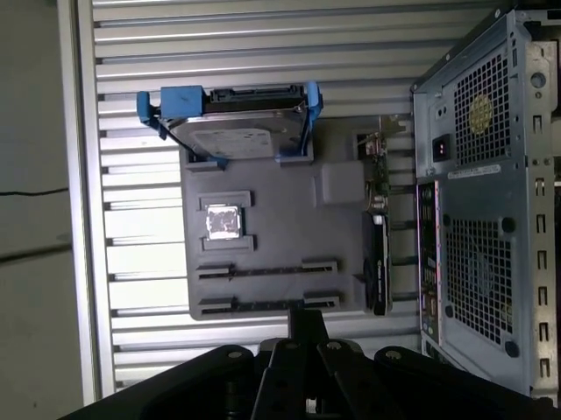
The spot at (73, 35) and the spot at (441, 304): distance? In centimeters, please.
47.5
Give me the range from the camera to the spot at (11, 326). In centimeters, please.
117.1
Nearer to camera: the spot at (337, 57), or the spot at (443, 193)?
spot at (443, 193)
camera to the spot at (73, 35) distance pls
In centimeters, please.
37.6
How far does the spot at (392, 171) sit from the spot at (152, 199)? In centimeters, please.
26.4
